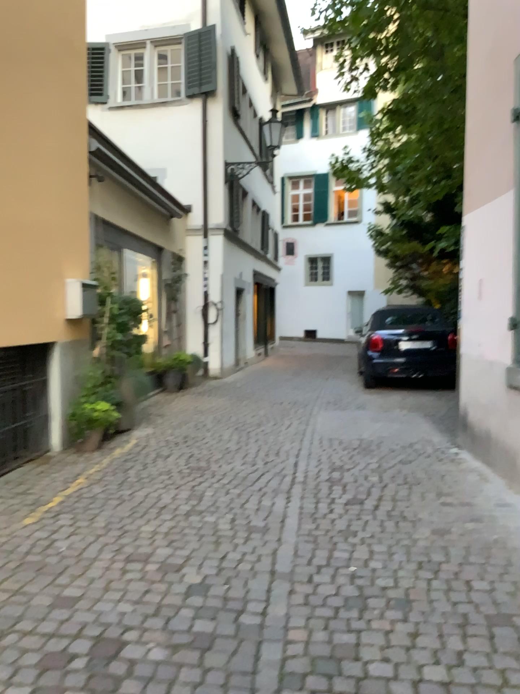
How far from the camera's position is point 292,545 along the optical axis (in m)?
3.18

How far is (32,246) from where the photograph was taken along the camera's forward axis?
450 centimetres

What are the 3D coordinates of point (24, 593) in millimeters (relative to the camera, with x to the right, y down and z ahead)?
(-1048, 1136, 2594)

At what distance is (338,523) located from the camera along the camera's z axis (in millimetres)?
3496

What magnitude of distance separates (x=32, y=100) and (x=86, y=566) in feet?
11.3

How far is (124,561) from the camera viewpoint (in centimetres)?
294

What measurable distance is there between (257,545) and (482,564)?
3.80 ft

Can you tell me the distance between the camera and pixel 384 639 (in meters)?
2.26

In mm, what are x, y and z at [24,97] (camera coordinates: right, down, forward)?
(-1749, -1802, 4328)

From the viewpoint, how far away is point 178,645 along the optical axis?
222cm

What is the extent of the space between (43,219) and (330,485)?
3057mm

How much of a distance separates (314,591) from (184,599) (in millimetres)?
589

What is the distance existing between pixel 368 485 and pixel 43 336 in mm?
2795

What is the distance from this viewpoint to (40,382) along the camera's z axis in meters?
4.77

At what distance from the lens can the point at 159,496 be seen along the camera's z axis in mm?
3938

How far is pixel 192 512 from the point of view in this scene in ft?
12.0

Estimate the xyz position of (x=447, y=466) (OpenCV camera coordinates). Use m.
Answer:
(1.50, 1.01, 4.63)
